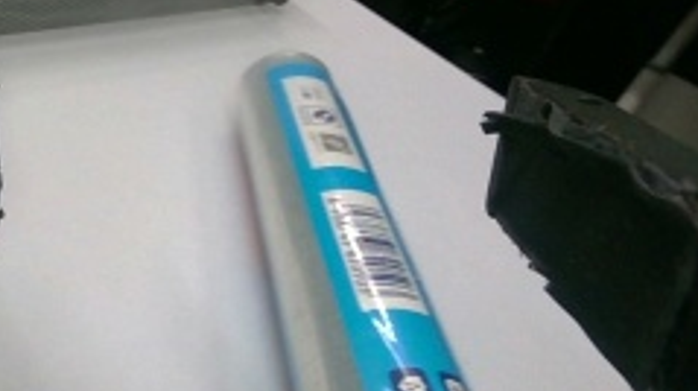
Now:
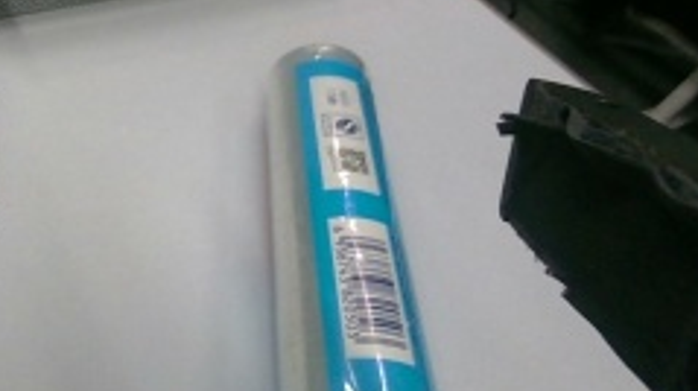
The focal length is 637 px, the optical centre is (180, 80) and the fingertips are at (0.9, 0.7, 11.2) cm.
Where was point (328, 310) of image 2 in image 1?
[335, 271]
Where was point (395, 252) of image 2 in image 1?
[390, 222]
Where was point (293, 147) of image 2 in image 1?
[273, 139]
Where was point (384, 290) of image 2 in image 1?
[386, 250]
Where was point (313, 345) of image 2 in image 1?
[324, 307]
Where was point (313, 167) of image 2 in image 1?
[299, 150]
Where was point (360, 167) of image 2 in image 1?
[344, 149]
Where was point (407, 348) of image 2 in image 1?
[418, 299]
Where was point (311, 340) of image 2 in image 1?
[321, 303]
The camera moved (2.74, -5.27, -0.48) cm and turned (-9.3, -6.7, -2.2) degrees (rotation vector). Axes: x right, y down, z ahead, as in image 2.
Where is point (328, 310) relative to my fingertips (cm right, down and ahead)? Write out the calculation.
In image 1: (335, 271)
Lens distortion: small
Without the rotation = (335, 271) rotated by (9.3, 6.7, 2.2) degrees = (404, 174)
Shift in y = 174 - 310 = -136 px
Pixels from centre = 174 - 80 = 94 px
Depth = (focal length * move down - pixels from centre * move ahead) / shift = (637 * (-5.27) - 94 * (-0.48)) / (-136) = (-3356.99 - (-45.12)) / (-136) = -3311.87 / (-136) = 24.4 cm
Right of the camera = (x - centre x) * depth / focal length = (328 - 180) * 24.4 / 637 = 5.7 cm
Down from the camera = (y - centre y) * depth / focal length = (310 - 80) * 24.4 / 637 = 8.8 cm
Offset = (right, down, depth) - fingertips = (5.7, 8.8, 24.4) - (0.9, 0.7, 11.2) = (4.8, 8.1, 13.2) cm
Would closing now pinch that exact spot? no
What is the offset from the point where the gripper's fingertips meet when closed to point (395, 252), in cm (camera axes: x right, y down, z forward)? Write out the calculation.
In image 1: (390, 222)
Lens distortion: small
Without the rotation = (390, 222) rotated by (9.3, 6.7, 2.2) degrees = (466, 130)
Shift in y = 130 - 252 = -122 px
Pixels from centre = 130 - 80 = 50 px
Depth = (focal length * move down - pixels from centre * move ahead) / shift = (637 * (-5.27) - 50 * (-0.48)) / (-122) = (-3356.99 - (-24)) / (-122) = -3332.99 / (-122) = 27.3 cm
Right of the camera = (x - centre x) * depth / focal length = (395 - 180) * 27.3 / 637 = 9.2 cm
Down from the camera = (y - centre y) * depth / focal length = (252 - 80) * 27.3 / 637 = 7.4 cm
Offset = (right, down, depth) - fingertips = (9.2, 7.4, 27.3) - (0.9, 0.7, 11.2) = (8.3, 6.7, 16.1) cm
Would closing now pinch that exact spot? no
